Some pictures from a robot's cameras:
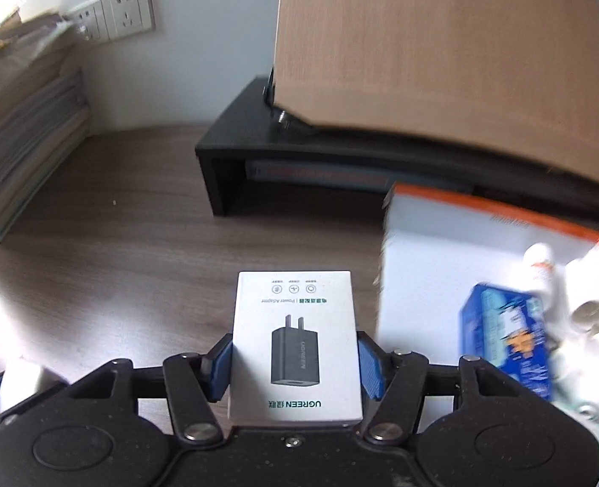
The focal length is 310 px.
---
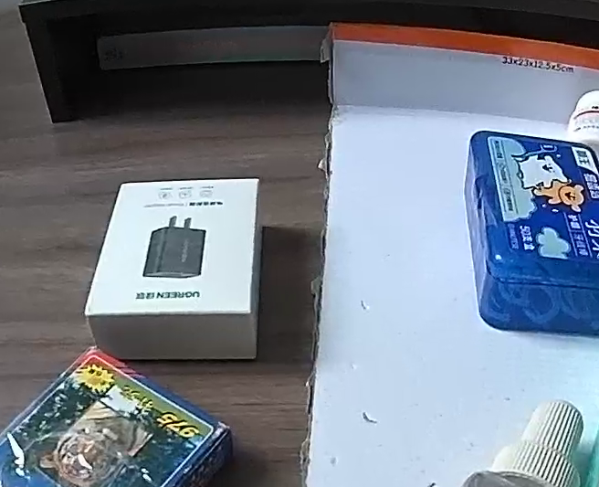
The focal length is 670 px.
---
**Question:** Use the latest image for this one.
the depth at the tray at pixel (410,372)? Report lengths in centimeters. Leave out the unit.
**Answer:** 23.3

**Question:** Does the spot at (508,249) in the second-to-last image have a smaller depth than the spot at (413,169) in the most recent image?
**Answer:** Yes

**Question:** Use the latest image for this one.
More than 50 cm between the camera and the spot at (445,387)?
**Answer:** No

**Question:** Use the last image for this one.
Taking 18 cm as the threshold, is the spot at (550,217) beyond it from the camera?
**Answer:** Yes

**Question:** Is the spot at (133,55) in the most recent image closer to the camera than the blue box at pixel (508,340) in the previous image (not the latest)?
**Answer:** No

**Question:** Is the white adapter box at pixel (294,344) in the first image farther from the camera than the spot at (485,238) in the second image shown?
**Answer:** No

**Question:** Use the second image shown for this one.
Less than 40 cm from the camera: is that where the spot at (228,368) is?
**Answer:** Yes

